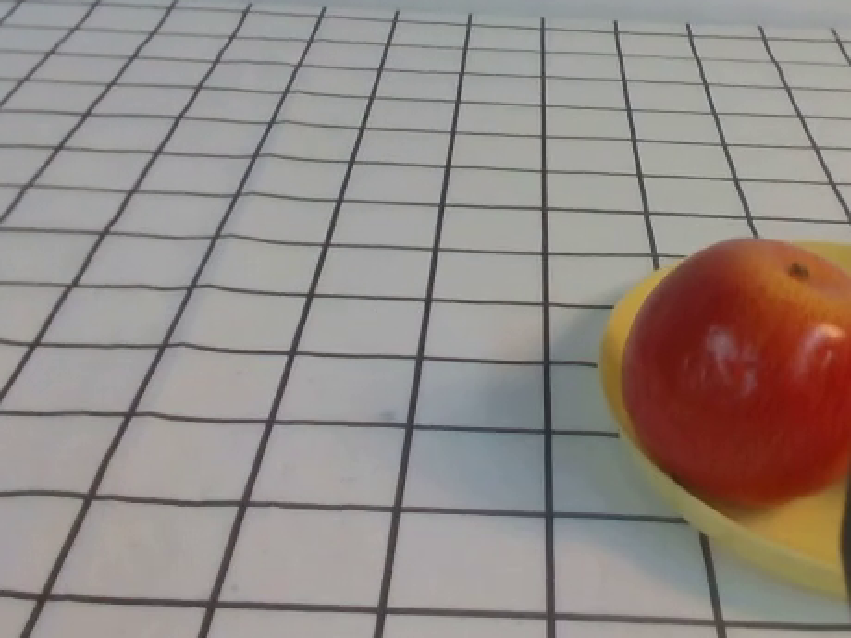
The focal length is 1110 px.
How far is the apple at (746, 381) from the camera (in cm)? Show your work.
Real size ≈ 8.1 cm
Edge pixels: (691, 489), (813, 255)
Size in the image = √((813 - 691)² + (489 - 255)²) = 264 px
Distance from the camera = focal length × real size / size in the image = 1110 × 8.1 / 264 = 34.1 cm
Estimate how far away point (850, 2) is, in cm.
76.0
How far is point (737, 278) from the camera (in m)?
0.329
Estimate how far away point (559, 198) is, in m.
0.535
